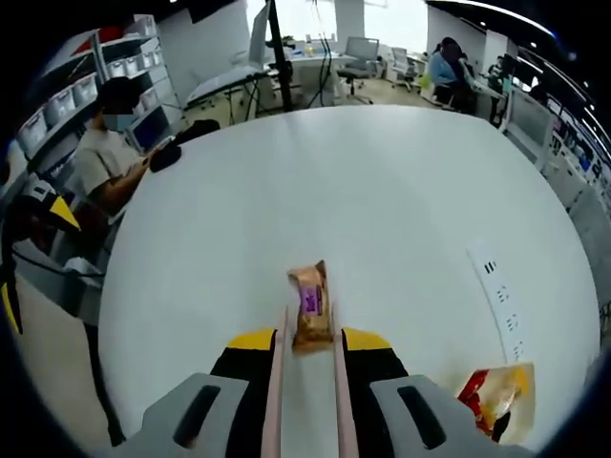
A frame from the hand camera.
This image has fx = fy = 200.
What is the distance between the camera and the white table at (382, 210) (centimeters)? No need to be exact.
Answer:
approximately 24 cm
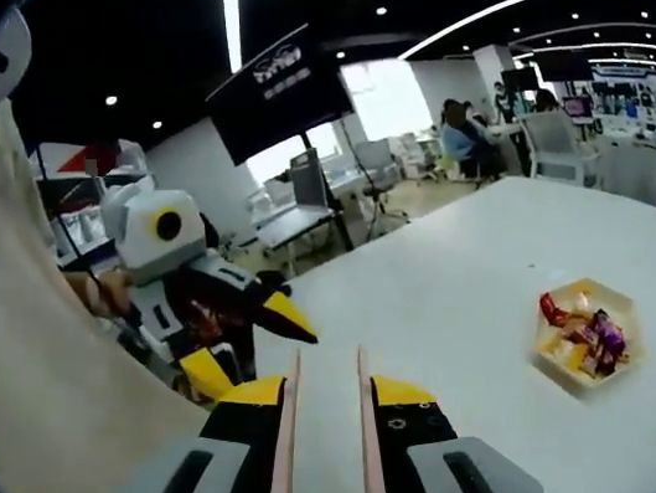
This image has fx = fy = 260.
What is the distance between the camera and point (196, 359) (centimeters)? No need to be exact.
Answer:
approximately 16 cm
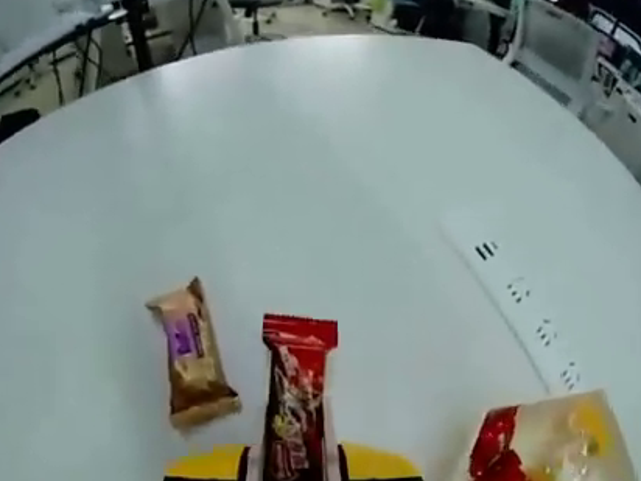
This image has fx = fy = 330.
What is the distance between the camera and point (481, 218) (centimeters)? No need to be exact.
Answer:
approximately 27 cm
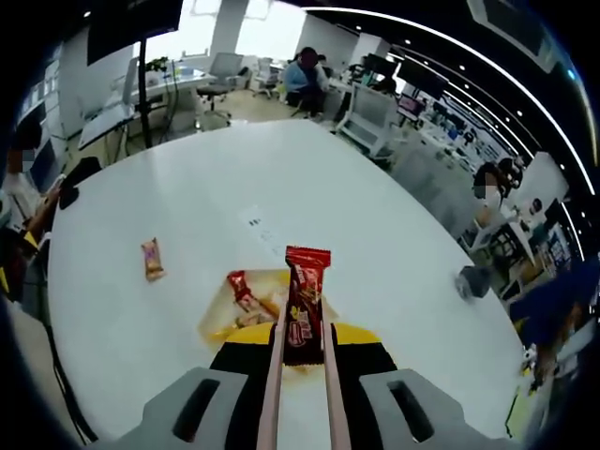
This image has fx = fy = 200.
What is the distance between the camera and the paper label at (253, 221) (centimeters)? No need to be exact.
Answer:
approximately 42 cm
